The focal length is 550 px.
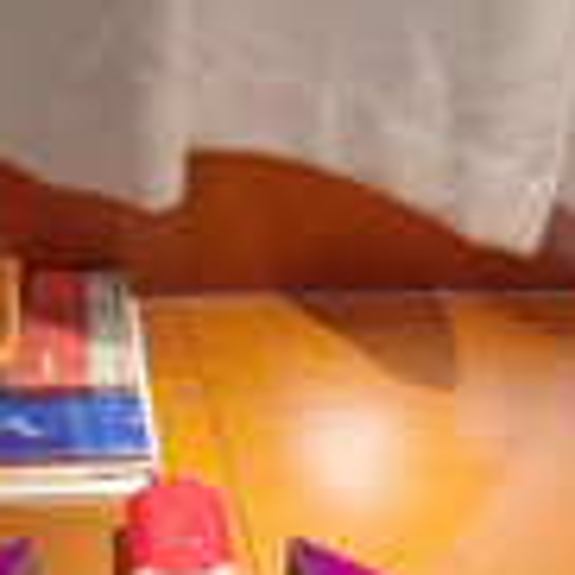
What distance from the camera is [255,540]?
1.100ft

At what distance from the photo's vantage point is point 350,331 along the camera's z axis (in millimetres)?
551

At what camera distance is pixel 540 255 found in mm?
689

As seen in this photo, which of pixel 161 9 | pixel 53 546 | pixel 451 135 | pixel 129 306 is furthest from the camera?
pixel 129 306

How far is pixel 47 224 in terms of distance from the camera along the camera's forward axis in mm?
455

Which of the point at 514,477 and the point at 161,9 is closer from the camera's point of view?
the point at 161,9

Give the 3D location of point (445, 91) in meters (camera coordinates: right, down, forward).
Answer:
(0.124, -0.145, 0.384)

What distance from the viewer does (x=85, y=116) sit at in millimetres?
310

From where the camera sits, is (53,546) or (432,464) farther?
(432,464)

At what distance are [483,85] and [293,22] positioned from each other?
160 mm

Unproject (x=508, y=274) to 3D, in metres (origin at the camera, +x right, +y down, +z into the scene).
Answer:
(0.296, -0.021, 0.688)

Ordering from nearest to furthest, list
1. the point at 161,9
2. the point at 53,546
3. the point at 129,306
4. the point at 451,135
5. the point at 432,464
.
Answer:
1. the point at 161,9
2. the point at 53,546
3. the point at 451,135
4. the point at 432,464
5. the point at 129,306

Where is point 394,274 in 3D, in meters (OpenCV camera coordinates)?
(0.124, -0.016, 0.623)

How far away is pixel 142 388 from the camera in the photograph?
396 mm

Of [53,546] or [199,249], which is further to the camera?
[199,249]

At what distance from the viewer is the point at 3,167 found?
0.413 metres

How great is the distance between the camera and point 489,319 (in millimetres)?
629

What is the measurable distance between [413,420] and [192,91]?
1.078 feet

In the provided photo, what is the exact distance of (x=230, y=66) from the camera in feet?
1.392

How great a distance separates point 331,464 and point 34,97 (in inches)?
13.31

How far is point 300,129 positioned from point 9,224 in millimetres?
268

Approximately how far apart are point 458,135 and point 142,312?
12.76 inches

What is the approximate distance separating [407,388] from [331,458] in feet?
0.396
